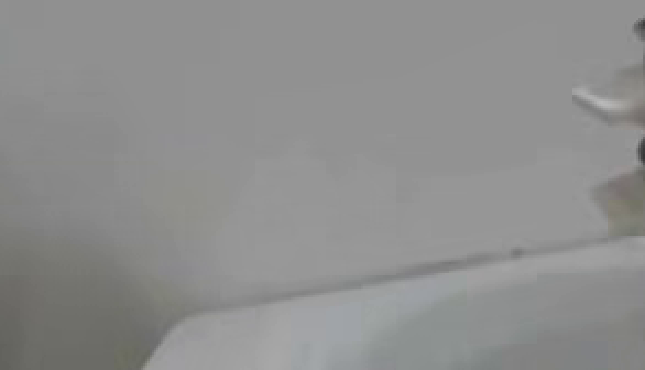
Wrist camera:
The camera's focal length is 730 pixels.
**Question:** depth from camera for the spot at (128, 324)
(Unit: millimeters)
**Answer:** 781 mm

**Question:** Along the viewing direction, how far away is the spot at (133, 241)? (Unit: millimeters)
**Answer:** 756 mm

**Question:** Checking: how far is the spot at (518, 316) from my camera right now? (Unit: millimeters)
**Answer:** 574 mm

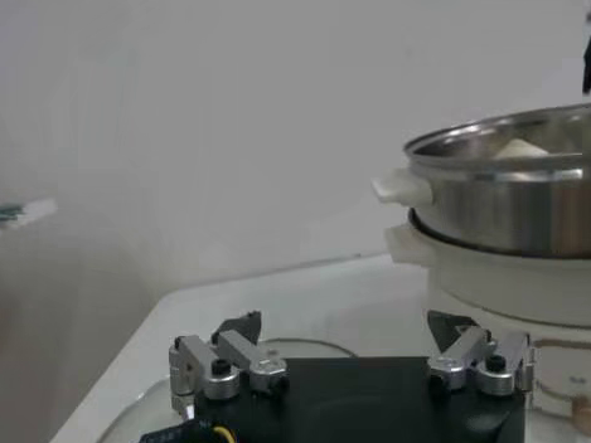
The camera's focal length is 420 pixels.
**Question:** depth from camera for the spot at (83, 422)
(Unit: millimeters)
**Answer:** 459 mm

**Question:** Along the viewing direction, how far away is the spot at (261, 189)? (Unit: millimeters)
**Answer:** 715 mm

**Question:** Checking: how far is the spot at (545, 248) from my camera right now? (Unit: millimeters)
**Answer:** 277 mm

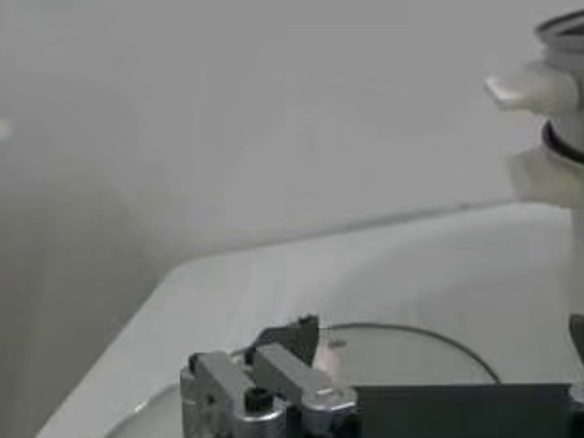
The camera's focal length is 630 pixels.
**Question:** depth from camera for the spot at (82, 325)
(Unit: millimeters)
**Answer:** 872 mm

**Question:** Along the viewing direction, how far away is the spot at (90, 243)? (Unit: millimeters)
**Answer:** 826 mm

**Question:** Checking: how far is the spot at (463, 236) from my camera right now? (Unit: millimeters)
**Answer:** 646 mm

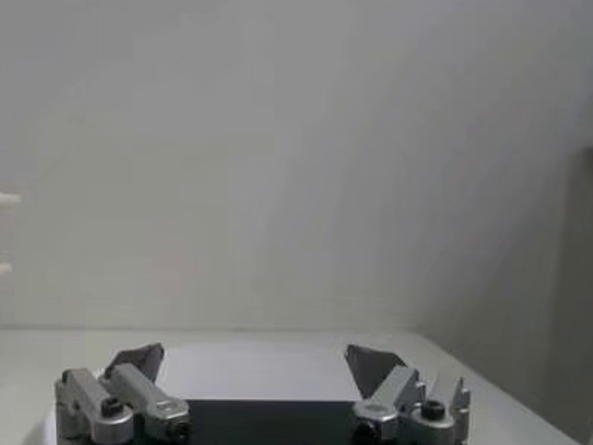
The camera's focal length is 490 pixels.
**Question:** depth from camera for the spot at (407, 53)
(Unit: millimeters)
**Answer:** 723 mm

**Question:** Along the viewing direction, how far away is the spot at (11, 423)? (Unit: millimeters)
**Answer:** 378 mm

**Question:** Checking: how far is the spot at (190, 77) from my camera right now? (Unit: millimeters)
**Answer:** 672 mm

